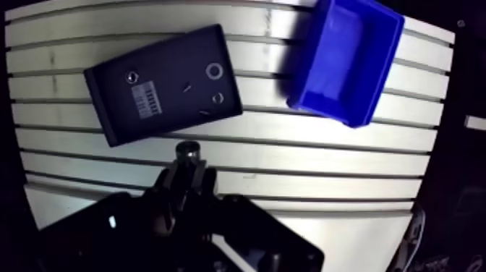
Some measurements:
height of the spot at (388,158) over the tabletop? Its height is 0 millimeters.
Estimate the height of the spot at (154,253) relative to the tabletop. Its height is 323 millimeters.
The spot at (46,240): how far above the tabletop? It's 321 millimeters up.
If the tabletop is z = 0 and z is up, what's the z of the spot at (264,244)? It's 311 millimeters up.
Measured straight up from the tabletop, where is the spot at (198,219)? Its height is 299 millimeters.
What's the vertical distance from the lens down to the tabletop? It's 390 millimeters up.
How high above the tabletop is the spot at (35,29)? It's 0 millimeters up.
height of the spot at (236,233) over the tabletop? It's 294 millimeters up.
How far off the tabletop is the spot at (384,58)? Its height is 62 millimeters.
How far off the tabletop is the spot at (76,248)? It's 315 millimeters up.
